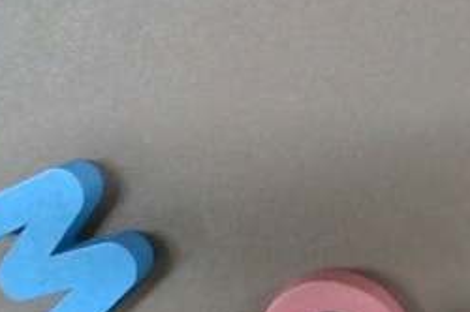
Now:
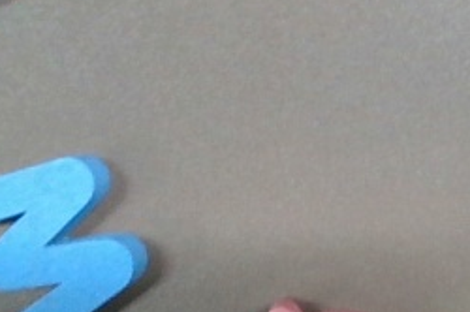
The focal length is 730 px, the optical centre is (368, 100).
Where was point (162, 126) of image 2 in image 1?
[142, 122]
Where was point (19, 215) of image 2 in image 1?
[21, 228]
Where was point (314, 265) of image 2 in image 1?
[316, 241]
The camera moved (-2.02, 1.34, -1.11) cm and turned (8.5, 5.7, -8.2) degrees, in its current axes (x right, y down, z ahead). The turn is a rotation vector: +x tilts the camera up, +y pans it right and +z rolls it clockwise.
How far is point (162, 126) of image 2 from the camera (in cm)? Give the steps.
In image 1: (142, 122)
Lens distortion: small
Corrected for the turn = (142, 122) rotated by (-8.5, -5.7, 8.2) degrees = (47, 195)
Disparity in x = 47 - 162 = -115 px
Pixels from centre = 47 - 368 = -321 px
Depth = (focal length * move right - pixels from centre * move ahead) / disparity = (730 * (-2.02) - (-321) * (-1.11)) / (-115) = (-1474.6 - 356.31) / (-115) = -1830.91 / (-115) = 15.9 cm
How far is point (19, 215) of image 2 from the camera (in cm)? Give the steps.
In image 1: (21, 228)
Lens distortion: small
Corrected for the turn = (21, 228) rotated by (-8.5, -5.7, 8.2) degrees = (-111, 292)
Disparity in x = -111 - 19 = -130 px
Pixels from centre = -111 - 368 = -479 px
Depth = (focal length * move right - pixels from centre * move ahead) / disparity = (730 * (-2.02) - (-479) * (-1.11)) / (-130) = (-1474.6 - 531.69) / (-130) = -2006.29 / (-130) = 15.4 cm
